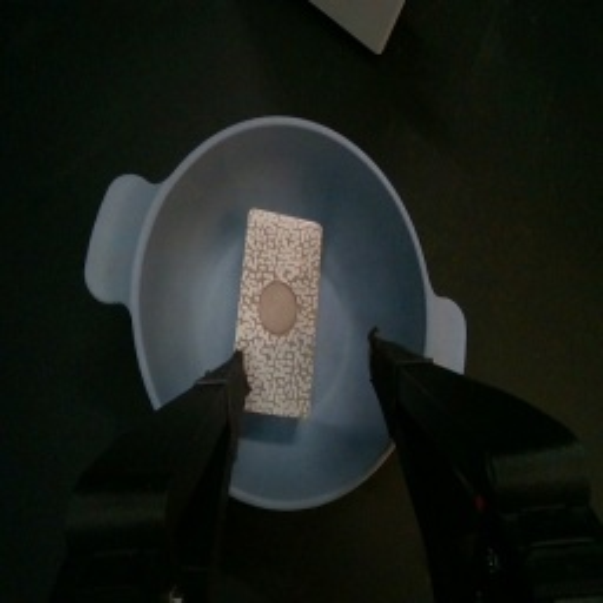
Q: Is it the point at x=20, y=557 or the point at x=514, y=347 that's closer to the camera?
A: point at x=20, y=557
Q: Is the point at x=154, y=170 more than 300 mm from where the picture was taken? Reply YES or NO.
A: NO
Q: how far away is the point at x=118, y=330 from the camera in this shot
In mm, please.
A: 186
